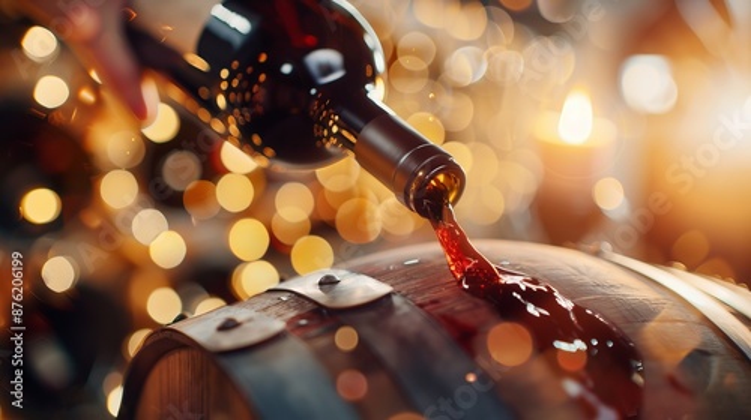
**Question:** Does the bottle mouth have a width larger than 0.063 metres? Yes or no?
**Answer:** No

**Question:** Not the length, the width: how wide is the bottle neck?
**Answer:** 0.026 metres wide.

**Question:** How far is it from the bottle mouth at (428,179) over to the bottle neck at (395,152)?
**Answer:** It's about 0.021 metres.

